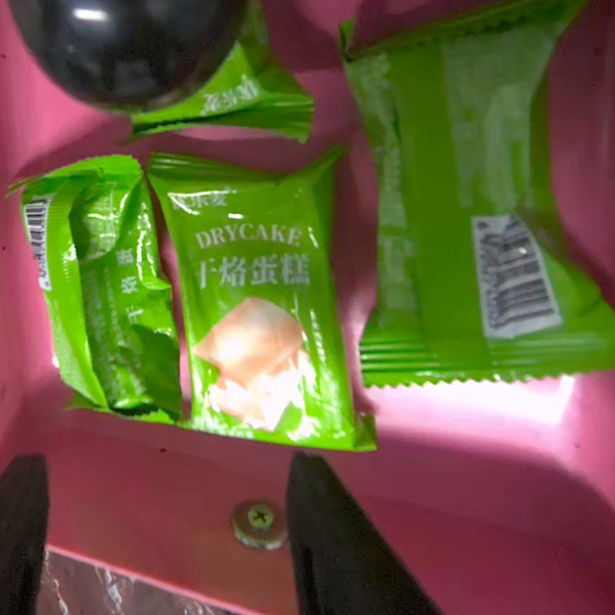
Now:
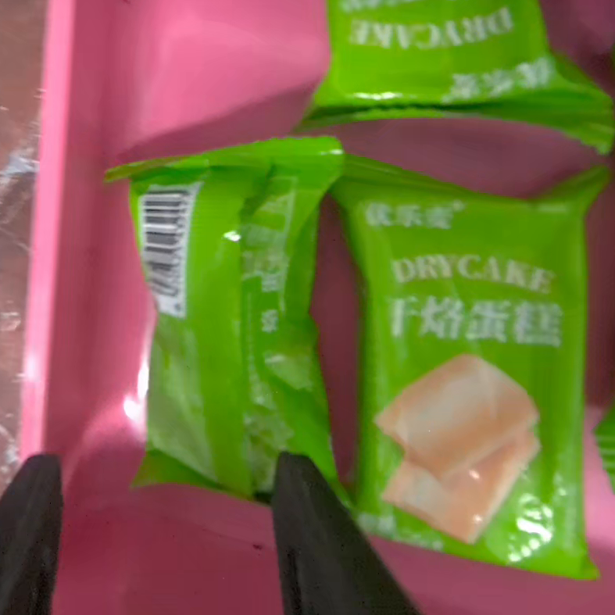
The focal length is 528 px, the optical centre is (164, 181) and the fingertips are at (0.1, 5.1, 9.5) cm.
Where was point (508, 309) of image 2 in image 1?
[276, 260]
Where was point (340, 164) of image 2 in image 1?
[139, 169]
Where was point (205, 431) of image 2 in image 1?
[79, 373]
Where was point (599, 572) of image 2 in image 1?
[376, 444]
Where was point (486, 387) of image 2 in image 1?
[269, 319]
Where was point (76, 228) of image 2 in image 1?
out of view
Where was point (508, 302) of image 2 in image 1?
[275, 255]
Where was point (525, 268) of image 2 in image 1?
[283, 229]
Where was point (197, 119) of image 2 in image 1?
[66, 139]
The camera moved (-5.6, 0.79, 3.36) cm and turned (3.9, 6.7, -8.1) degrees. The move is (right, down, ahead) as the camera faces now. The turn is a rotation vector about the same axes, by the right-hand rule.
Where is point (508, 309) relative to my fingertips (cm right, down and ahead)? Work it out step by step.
Same point in image 1: (276, 260)
Lens distortion: small
With the camera's turn undone = (276, 260) rotated by (-3.9, -6.7, 8.1) degrees = (199, 306)
Disparity in x = 199 − 508 = -309 px
Pixels from centre = 199 − 164 = 35 px
Depth = (focal length × move right − pixels from centre × move ahead) ÷ disparity = (528 × (-5.6) − 35 × 3.36) ÷ (-309) = (-2956.8 − 117.6) ÷ (-309) = -3074.4 ÷ (-309) = 9.9 cm
Right of the camera = (x − centre x) × depth ÷ focal length = (508 − 164) × 9.9 ÷ 528 = 6.5 cm
Down from the camera = (y − centre y) × depth ÷ focal length = (309 − 181) × 9.9 ÷ 528 = 2.4 cm
Offset = (right, down, depth) − fingertips = (6.5, 2.4, 9.9) − (0.1, 5.1, 9.5) = (6.4, -2.7, 0.4) cm
Between the fingers? no
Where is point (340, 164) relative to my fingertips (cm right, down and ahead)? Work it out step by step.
Same point in image 1: (139, 169)
Lens distortion: small
With the camera's turn undone = (139, 169) rotated by (-3.9, -6.7, 8.1) degrees = (76, 197)
Disparity in x = 76 − 340 = -264 px
Pixels from centre = 76 − 164 = -88 px
Depth = (focal length × move right − pixels from centre × move ahead) ÷ disparity = (528 × (-5.6) − (-88) × 3.36) ÷ (-264) = (-2956.8 − (-295.68)) ÷ (-264) = -2661.12 ÷ (-264) = 10.1 cm
Right of the camera = (x − centre x) × depth ÷ focal length = (340 − 164) × 10.1 ÷ 528 = 3.4 cm
Down from the camera = (y − centre y) × depth ÷ focal length = (164 − 181) × 10.1 ÷ 528 = -0.3 cm
Offset = (right, down, depth) − fingertips = (3.4, -0.3, 10.1) − (0.1, 5.1, 9.5) = (3.3, -5.4, 0.6) cm
Between the fingers? no
